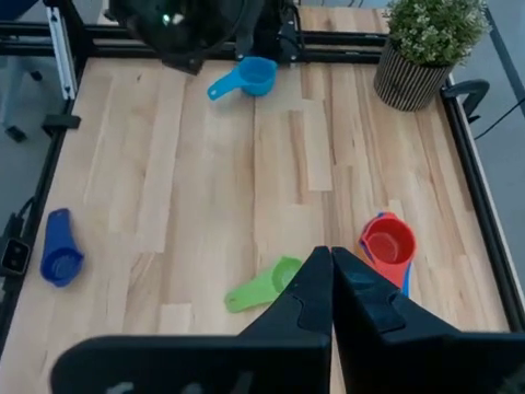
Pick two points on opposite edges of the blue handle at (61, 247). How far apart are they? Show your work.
Actual span ≈ 5.1 cm
Edge pixels: (44, 245), (78, 249)
Span in the image = √((78 − 44)² + (249 − 245)²) = 34 px
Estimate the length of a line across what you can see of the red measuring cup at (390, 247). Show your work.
Actual span ≈ 8.0 cm
Edge pixels: (366, 227), (409, 262)
Span in the image = √((409 − 366)² + (262 − 227)²) = 55 px
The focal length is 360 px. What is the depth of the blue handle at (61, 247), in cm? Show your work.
Distance from the camera = focal length × actual span / span in the image = 360 × 5.1 / 34 = 54.0 cm
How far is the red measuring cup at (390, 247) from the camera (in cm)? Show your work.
Distance from the camera = focal length × actual span / span in the image = 360 × 8.0 / 55 = 52.4 cm
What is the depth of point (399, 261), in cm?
52.6
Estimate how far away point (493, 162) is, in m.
1.818
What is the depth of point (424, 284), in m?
0.561
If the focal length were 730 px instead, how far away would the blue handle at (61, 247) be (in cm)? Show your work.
Distance from the camera = focal length × actual span / span in the image = 730 × 5.1 / 34 = 109.5 cm
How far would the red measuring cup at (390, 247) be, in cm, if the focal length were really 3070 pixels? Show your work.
Distance from the camera = focal length × actual span / span in the image = 3070 × 8.0 / 55 = 446.5 cm
